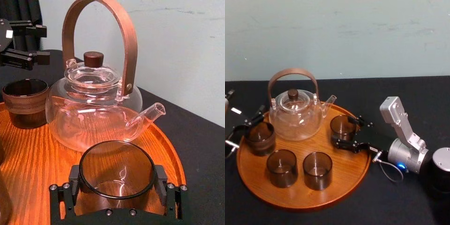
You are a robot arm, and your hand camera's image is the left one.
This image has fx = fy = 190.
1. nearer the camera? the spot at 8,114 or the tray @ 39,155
The tray @ 39,155.
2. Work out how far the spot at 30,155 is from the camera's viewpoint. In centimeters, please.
Approximately 24.7 centimeters.
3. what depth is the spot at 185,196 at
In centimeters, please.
Approximately 14.4 centimeters.
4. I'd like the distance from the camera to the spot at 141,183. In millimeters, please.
Approximately 183 millimeters.
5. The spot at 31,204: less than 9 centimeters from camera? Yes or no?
No.
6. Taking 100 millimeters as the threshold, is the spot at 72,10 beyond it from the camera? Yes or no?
Yes.
